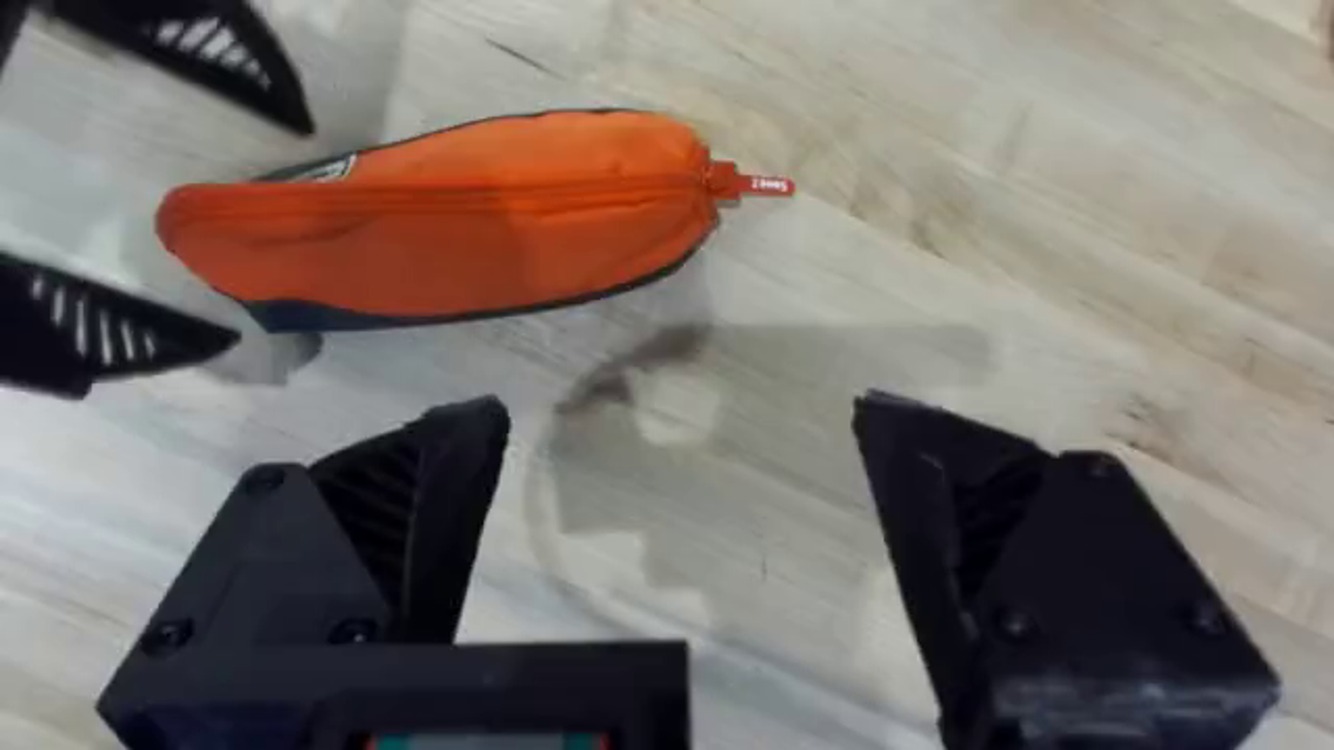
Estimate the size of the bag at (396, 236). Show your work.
Physical size ~ 24.1 cm
Opposite edges: (198, 274), (737, 172)
Size in pixels = sqrt((737 - 198)**2 + (274 - 172)**2) = 549 px
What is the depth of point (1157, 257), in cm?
39.1
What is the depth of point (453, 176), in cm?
29.9
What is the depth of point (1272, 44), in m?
0.39
